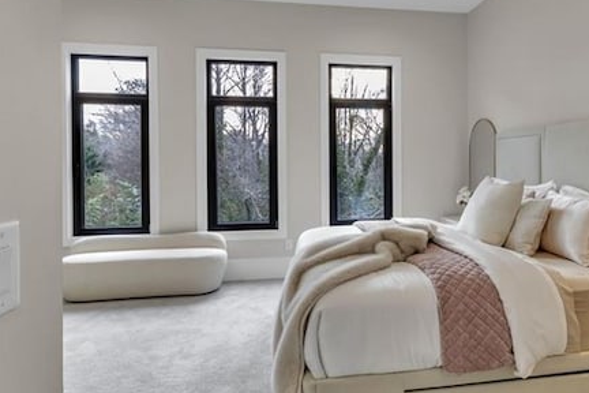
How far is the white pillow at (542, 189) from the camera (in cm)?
310.6
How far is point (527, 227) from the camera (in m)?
2.688
